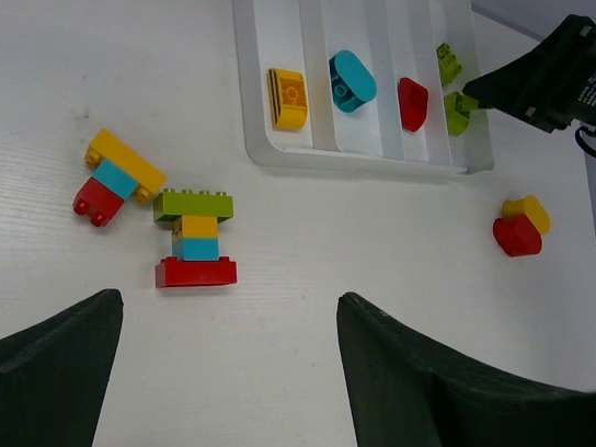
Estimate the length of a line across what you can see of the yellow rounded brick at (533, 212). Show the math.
Physical size ≈ 6.8 cm
Endpoints: (506, 200), (551, 221)
Size in the image = √((551 - 506)² + (221 - 200)²) = 50 px
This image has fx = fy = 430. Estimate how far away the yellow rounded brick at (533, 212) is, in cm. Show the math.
Depth = focal length · physical size / size in the image = 430 · 6.8 / 50 = 58.5 cm
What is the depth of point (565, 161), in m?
0.695
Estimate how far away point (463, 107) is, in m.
0.553
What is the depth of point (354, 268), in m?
0.464
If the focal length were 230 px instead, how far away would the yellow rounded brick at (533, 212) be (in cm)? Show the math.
Depth = focal length · physical size / size in the image = 230 · 6.8 / 50 = 31.3 cm
